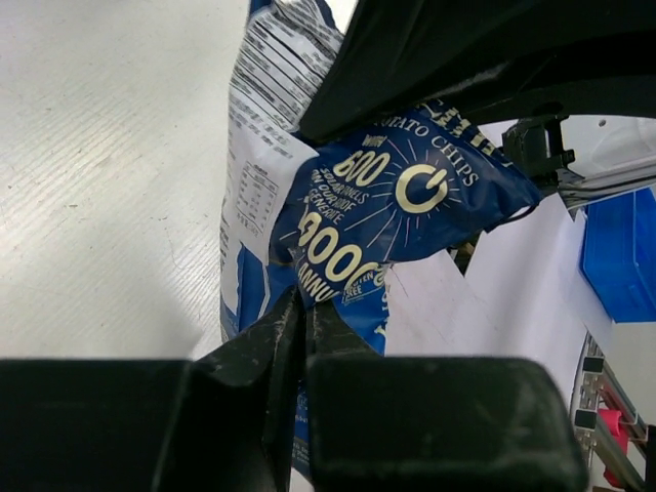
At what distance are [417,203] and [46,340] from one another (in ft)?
0.780

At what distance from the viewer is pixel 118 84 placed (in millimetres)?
286

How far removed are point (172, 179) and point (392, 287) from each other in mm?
247

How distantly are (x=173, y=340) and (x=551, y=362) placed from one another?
24.86 inches

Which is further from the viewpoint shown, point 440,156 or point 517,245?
point 517,245

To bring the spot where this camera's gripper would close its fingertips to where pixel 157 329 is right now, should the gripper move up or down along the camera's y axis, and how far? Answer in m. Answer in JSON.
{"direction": "down", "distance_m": 0.039}

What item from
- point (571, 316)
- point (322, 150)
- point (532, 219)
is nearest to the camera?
point (322, 150)

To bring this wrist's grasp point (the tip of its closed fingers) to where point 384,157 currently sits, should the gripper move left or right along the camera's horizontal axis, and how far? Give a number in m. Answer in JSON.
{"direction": "right", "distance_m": 0.025}

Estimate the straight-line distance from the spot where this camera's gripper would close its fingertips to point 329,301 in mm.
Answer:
30

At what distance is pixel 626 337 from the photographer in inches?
36.52

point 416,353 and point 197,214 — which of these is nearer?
point 197,214

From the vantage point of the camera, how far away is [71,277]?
0.252 meters

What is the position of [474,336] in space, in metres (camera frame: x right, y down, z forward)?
(0.201, 0.113, 0.523)

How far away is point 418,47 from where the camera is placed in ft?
0.391

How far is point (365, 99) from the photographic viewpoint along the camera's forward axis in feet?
0.418

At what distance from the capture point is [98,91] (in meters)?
0.278

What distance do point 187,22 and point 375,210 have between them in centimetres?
30.0

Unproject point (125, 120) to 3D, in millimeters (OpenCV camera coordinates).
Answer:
(-139, -93, 286)

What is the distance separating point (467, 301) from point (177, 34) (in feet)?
1.451

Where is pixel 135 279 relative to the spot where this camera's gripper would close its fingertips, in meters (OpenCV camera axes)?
(-0.122, 0.003, 0.126)

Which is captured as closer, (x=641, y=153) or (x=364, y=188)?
(x=364, y=188)

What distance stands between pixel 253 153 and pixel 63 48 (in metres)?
0.219

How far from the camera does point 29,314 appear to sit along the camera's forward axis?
0.235m

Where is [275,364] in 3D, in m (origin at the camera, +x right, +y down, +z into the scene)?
(-0.009, 0.022, 0.078)

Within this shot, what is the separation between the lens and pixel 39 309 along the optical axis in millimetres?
239

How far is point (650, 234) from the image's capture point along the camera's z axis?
2.751 ft

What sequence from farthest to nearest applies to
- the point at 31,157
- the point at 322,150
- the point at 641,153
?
the point at 641,153
the point at 31,157
the point at 322,150
